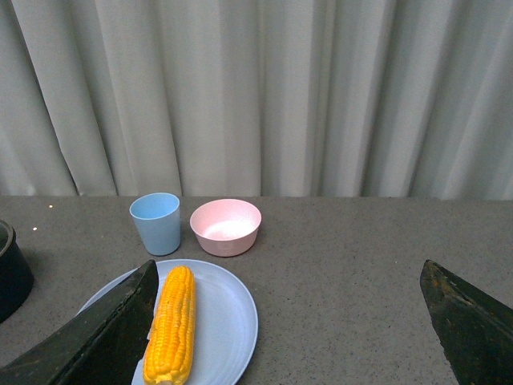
The vertical direction in the picture that takes the blue cup @ (154, 233) to the corn @ (168, 357) is down.
the depth move for the blue cup @ (154, 233) to reach the corn @ (168, 357), relative to the camera, is closer
The sideways direction that takes the gripper away from the corn @ (168, 357) is right.
In image coordinates, the blue cup @ (154, 233) lies on the following side of the gripper: left.
